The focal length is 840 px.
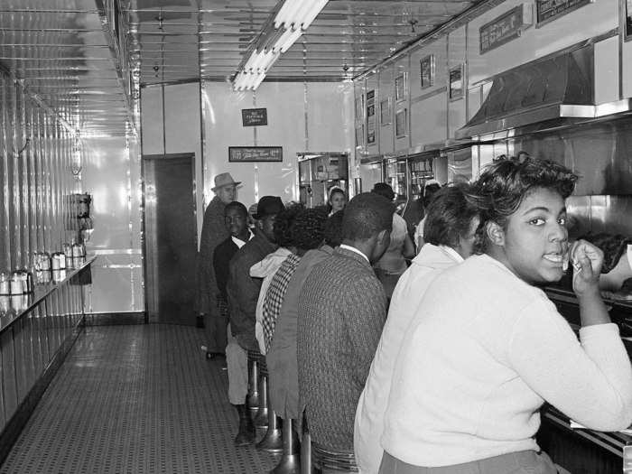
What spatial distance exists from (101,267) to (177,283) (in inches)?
45.5

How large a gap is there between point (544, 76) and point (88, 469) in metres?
4.22

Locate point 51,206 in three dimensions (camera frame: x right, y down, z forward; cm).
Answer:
(-300, -35, 952)

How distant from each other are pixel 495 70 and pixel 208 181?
5561mm

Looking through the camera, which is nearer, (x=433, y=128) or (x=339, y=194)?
(x=433, y=128)

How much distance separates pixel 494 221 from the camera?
1.83m

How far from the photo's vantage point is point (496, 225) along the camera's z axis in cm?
182

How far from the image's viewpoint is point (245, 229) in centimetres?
689

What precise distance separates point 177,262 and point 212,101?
2406mm

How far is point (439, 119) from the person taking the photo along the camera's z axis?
28.9ft

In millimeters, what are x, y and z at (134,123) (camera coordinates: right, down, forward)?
(-2414, -1509, 11164)

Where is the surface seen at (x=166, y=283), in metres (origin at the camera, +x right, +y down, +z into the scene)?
(-2.21, 0.68, 12.45)

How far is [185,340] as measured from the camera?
35.3ft

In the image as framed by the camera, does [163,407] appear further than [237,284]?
Yes

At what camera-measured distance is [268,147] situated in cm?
1209

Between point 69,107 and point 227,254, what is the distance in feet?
11.5

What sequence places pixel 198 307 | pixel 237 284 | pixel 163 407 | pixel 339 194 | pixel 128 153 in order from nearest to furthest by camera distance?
pixel 237 284, pixel 163 407, pixel 198 307, pixel 339 194, pixel 128 153

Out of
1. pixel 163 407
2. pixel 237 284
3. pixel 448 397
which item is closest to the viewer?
pixel 448 397

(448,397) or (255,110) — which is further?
(255,110)

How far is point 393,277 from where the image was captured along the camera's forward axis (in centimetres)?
625

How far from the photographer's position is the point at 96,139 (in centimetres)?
1252

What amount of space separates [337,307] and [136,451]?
339 cm

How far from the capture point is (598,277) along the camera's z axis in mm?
1820
